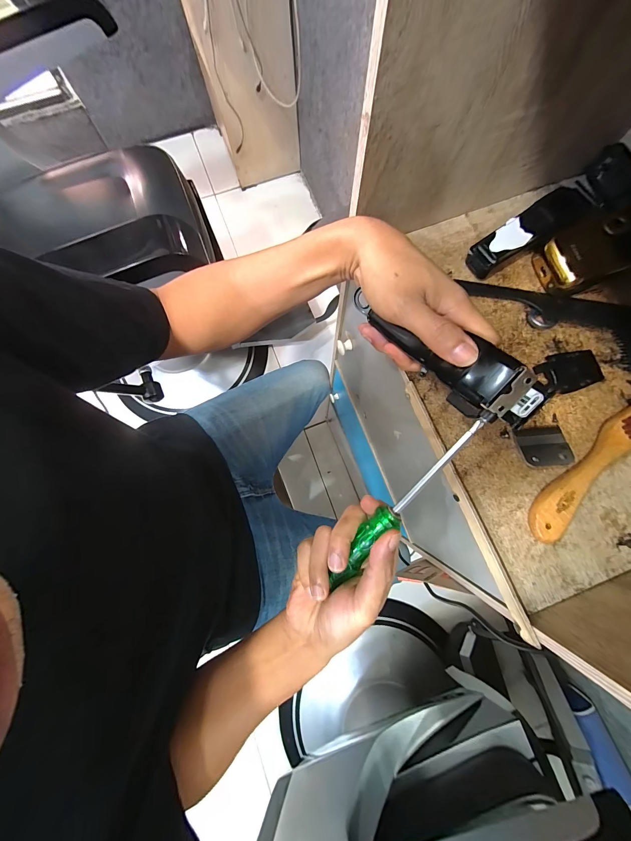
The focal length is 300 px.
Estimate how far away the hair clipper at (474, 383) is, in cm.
24.5
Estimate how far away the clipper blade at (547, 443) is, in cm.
27.6
